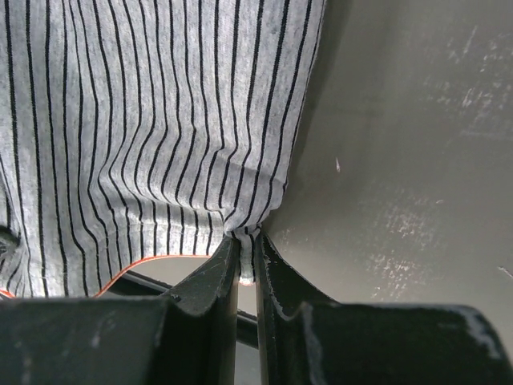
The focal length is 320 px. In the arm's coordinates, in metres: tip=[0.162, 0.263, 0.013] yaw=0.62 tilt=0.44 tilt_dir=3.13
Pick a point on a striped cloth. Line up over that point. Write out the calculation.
Striped cloth: pixel (150, 112)
Going straight down, the gripper lands at: (252, 231)
Gap right in the image ≈ -0.043 m
Gap up in the image ≈ 0.055 m
Image right, in the arm's axes = (cos(yaw), sin(yaw)) = (cos(0.62), sin(0.62)) = (0.814, 0.581)
Image up, in the arm's axes = (-sin(yaw), cos(yaw)) = (-0.581, 0.814)
Move = gap right × image right + gap up × image up = -0.043 × (0.814, 0.581) + 0.055 × (-0.581, 0.814) = (-0.067, 0.020) m
Goal = tip + move = (0.162, 0.263) + (-0.067, 0.020) = (0.095, 0.283) m
Length of the move = √((-0.067)² + 0.020²) = 0.070 m
Lined up before the move (within 0.02 m)? 0.070 ≥ 0.02, so no
